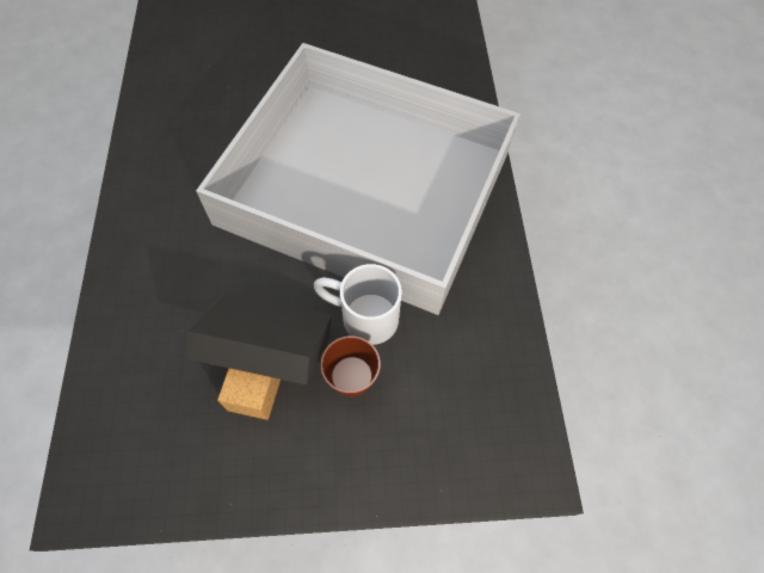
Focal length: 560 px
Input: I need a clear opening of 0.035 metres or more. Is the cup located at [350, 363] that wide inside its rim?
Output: Yes.
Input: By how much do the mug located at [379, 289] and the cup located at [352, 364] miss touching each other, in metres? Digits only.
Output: 0.011
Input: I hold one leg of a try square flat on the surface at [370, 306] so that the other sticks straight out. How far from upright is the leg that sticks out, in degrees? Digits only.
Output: 0
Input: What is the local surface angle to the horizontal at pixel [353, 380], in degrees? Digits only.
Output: 0
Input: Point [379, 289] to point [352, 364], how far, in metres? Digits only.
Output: 0.095
